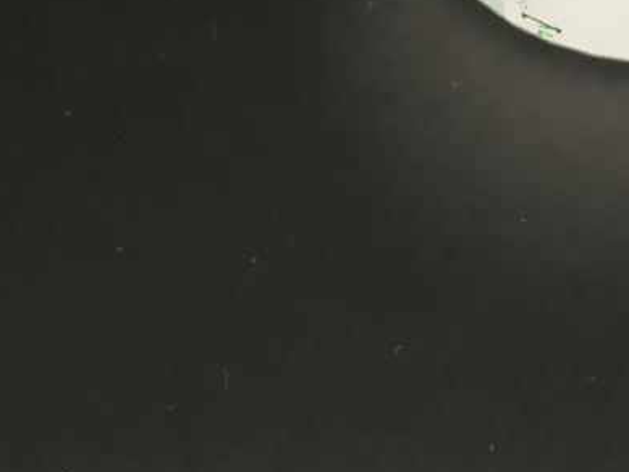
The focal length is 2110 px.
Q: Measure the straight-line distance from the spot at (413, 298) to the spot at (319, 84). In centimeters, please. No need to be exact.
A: 4 centimetres
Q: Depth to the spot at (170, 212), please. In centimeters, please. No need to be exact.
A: 36 centimetres
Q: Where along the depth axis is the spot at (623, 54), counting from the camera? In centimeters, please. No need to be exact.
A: 36 centimetres
